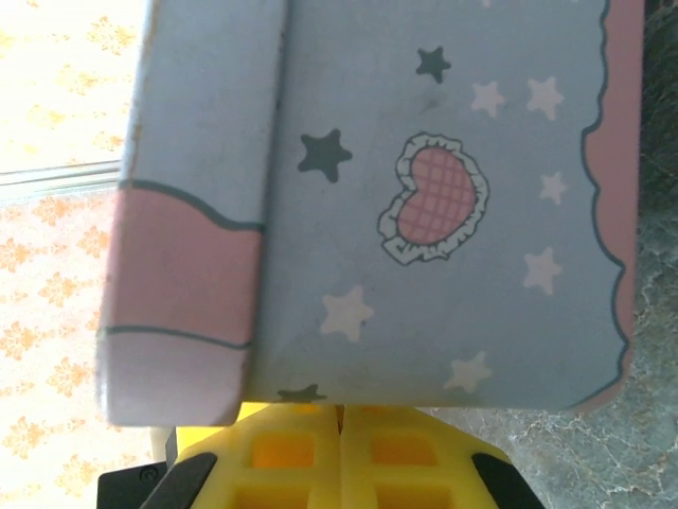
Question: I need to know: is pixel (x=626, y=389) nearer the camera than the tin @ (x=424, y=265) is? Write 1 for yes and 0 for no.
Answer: 0

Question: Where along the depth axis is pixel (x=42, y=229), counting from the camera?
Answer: 693mm.

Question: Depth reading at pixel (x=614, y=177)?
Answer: 62mm.

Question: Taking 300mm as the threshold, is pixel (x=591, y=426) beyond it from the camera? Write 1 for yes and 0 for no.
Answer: 0

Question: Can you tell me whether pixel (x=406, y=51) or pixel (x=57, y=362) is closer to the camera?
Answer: Pixel (x=406, y=51).

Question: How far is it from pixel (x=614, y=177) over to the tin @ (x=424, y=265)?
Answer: 33mm.

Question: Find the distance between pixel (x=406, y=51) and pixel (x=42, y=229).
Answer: 819mm.

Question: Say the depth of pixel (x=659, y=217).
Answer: 91mm.

